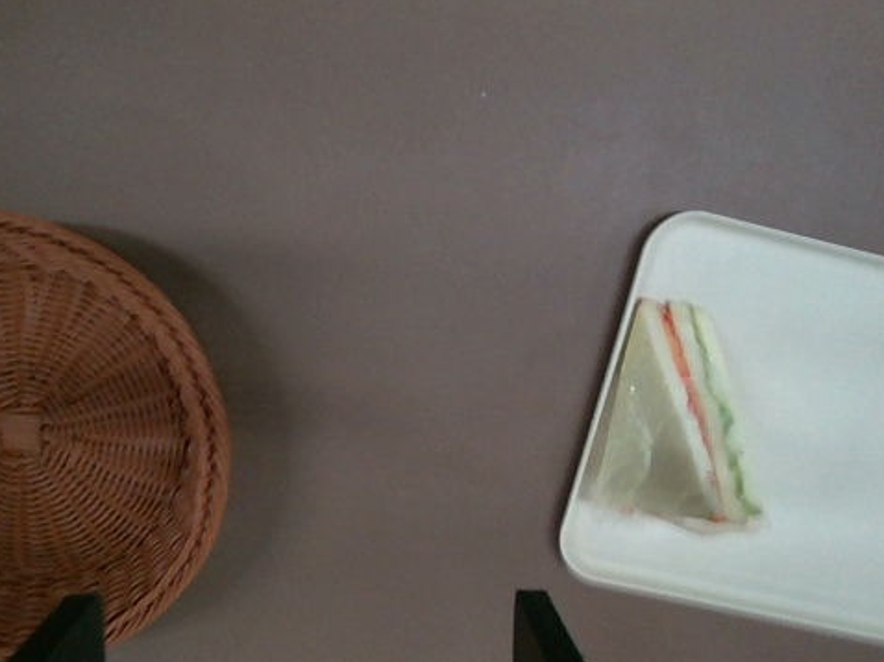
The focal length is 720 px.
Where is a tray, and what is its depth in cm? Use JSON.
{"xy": [862, 354], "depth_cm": 49.0}
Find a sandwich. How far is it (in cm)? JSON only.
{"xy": [674, 465], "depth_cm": 50.1}
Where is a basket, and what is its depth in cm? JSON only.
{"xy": [21, 428], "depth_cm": 47.3}
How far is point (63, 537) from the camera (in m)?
0.487
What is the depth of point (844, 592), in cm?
51.8
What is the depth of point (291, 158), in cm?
46.5
